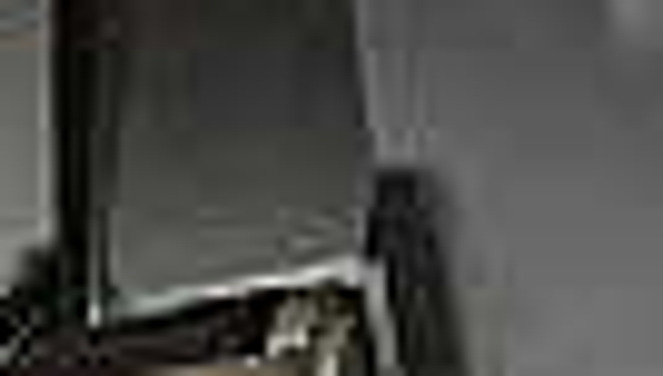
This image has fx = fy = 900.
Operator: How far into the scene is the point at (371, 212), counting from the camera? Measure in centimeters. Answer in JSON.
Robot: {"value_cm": 42.9}
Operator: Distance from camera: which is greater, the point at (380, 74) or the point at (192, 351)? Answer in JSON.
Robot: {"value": "point at (380, 74)"}
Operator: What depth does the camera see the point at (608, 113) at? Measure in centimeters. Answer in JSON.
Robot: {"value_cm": 40.3}
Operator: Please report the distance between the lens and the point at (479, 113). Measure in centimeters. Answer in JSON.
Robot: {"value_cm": 42.3}
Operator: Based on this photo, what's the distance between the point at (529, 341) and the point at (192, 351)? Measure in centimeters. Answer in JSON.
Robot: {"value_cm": 14.4}
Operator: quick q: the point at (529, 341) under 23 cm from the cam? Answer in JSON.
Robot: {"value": false}
